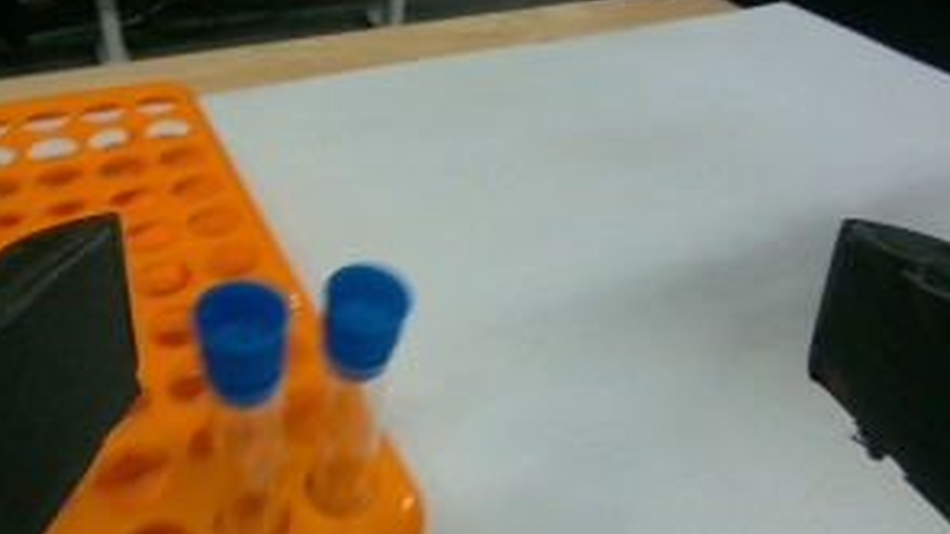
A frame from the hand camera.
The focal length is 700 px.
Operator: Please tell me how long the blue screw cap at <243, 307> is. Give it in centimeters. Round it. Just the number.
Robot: 2
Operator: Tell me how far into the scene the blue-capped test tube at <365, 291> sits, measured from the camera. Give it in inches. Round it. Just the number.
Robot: 5
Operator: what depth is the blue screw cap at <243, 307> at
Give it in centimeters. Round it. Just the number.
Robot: 12
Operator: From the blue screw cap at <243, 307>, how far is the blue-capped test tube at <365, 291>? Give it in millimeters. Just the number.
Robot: 23
